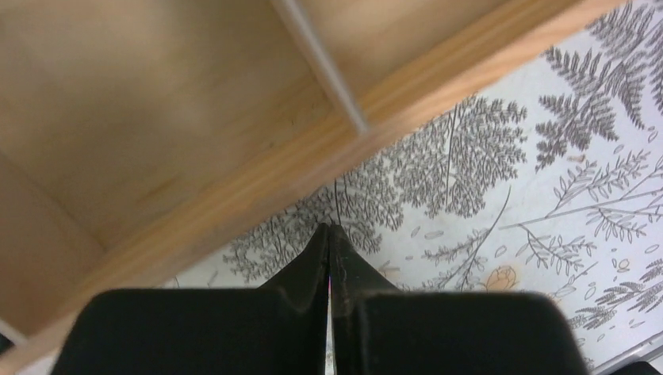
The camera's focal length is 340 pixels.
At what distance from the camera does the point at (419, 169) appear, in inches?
5.9
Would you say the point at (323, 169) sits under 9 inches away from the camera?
yes
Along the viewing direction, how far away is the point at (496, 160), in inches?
6.0
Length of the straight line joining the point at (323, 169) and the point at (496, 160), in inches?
3.7
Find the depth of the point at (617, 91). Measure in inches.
5.8
